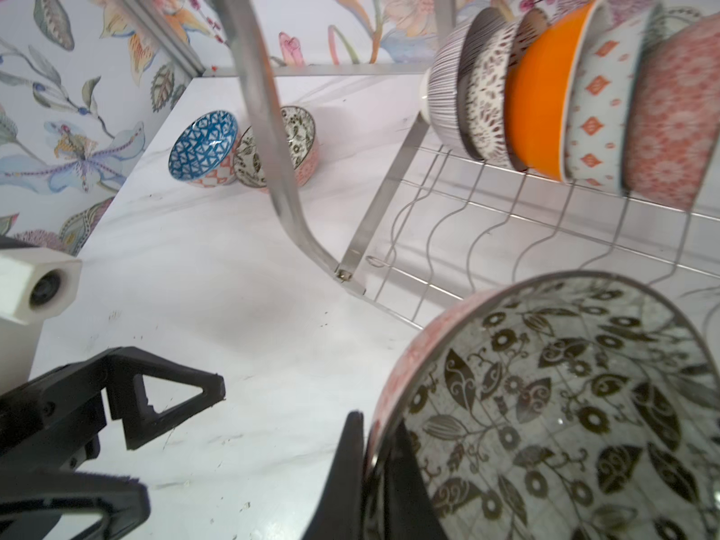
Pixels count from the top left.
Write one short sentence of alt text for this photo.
A gripper holds a leaf-patterned bowl near a metal dish rack filled with colorful bowls on a white surface.

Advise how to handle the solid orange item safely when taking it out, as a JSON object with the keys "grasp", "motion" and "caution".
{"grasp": "Pinch the exposed rim gently", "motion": "Lift it straight out of its slot before moving it sideways", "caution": "Avoid knocking the patterned bowls on either side, as they may chip"}

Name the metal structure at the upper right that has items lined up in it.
a dish rack

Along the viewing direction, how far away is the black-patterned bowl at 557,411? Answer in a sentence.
The distance between the lens and the black-patterned bowl at 557,411 is 12.8 cm.

